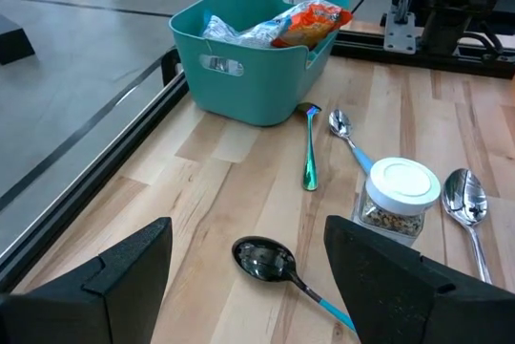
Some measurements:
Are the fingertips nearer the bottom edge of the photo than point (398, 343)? No.
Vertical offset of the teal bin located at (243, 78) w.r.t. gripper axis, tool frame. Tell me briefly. That's 37 millimetres up, gripper frame.
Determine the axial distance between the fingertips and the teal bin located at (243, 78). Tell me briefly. Roughly 289 millimetres.
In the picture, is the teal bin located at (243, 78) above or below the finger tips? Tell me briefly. The teal bin located at (243, 78) appears above the finger tips in the picture.
